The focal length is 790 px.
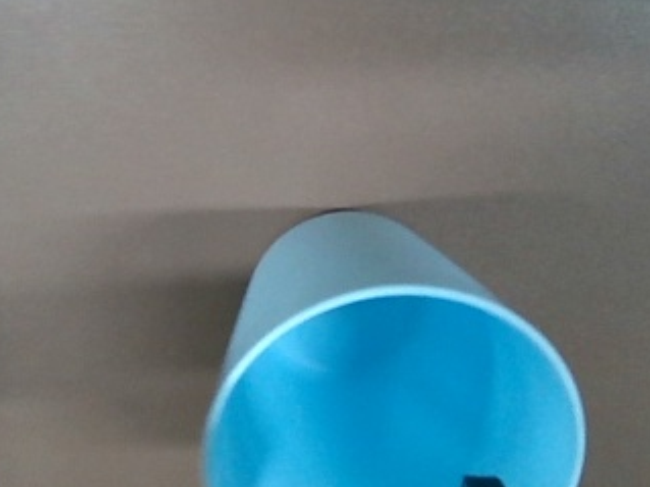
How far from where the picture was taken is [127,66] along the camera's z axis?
0.209 m

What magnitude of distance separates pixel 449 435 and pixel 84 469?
0.387 ft

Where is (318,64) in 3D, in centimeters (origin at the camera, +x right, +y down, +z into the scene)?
(-0.2, -4.9, 21.5)

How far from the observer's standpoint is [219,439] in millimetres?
167

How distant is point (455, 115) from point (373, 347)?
0.242 ft

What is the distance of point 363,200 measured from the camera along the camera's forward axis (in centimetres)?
22.9

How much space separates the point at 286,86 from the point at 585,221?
0.097 m

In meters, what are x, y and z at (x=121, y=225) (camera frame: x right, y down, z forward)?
(-0.059, -0.005, 0.224)

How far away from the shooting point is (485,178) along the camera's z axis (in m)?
0.230

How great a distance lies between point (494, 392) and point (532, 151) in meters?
0.071

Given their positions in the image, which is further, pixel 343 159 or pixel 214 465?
pixel 343 159

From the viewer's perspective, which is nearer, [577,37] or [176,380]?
[577,37]

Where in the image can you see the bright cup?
(394, 435)

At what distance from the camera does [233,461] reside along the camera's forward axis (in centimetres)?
17.8

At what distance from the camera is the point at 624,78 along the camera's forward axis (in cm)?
22.5

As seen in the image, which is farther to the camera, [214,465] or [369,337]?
[369,337]

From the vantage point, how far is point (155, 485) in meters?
0.255

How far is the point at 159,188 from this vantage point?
0.728 feet
